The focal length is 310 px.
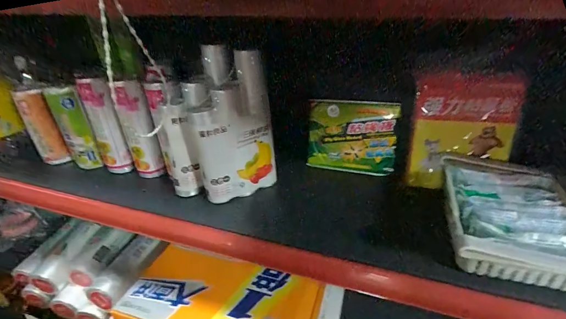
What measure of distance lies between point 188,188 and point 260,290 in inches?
11.14

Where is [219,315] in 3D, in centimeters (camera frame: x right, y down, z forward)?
(-12.9, 31.8, 62.5)

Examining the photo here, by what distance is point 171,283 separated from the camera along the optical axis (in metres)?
0.701

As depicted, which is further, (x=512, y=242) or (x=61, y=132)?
(x=61, y=132)

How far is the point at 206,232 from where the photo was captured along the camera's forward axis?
0.505 metres

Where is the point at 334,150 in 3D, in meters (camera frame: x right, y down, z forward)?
(0.107, -0.018, 0.640)

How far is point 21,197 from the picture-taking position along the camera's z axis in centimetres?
61.2

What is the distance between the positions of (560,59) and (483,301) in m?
0.354

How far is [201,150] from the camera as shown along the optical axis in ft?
1.723

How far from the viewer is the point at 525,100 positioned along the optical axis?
0.469 meters

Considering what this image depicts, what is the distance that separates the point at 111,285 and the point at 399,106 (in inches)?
29.70

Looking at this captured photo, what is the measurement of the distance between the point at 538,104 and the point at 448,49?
0.157 meters

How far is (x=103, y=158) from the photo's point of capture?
67.5 cm

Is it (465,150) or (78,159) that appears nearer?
(465,150)

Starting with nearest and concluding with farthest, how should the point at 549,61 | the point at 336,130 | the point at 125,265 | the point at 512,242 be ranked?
1. the point at 512,242
2. the point at 549,61
3. the point at 336,130
4. the point at 125,265

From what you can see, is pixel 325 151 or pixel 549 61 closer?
pixel 549 61

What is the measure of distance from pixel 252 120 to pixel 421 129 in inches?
11.58

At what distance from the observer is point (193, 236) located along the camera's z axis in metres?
0.519

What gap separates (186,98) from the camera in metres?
0.554

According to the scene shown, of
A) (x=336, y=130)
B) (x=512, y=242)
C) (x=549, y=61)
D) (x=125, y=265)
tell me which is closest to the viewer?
(x=512, y=242)

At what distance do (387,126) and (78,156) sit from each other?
654mm

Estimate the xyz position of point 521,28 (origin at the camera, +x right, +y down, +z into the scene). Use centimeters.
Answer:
(34.0, -18.6, 43.7)

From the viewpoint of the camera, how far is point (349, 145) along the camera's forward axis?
62.0 centimetres
